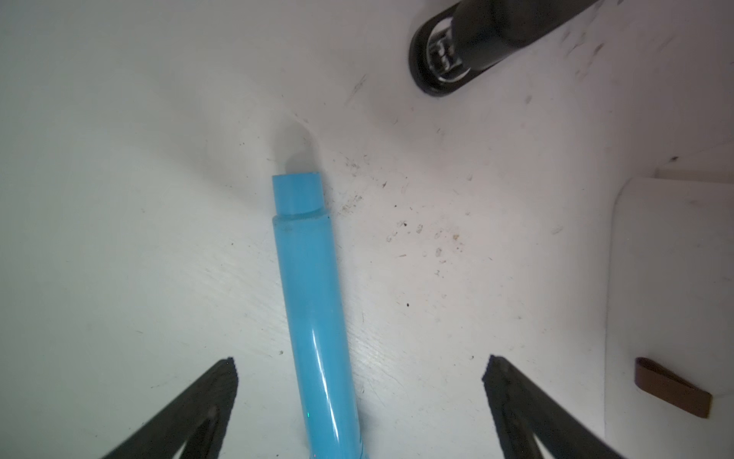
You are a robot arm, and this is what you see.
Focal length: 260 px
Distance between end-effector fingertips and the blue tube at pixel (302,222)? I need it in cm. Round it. 7 centimetres
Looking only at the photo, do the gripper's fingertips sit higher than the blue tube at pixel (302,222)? no
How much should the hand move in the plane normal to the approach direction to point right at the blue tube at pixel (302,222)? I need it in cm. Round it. left by 3 centimetres; up by 3 centimetres
